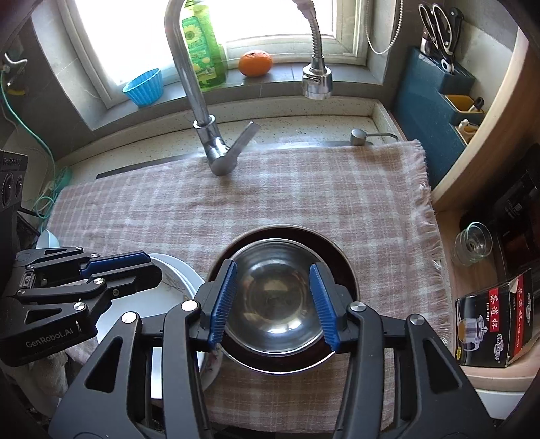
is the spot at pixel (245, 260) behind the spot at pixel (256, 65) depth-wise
no
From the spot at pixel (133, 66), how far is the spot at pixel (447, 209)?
My estimate is 84.3 cm.
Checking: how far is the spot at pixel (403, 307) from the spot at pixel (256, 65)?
Best guess: 50.3 cm.
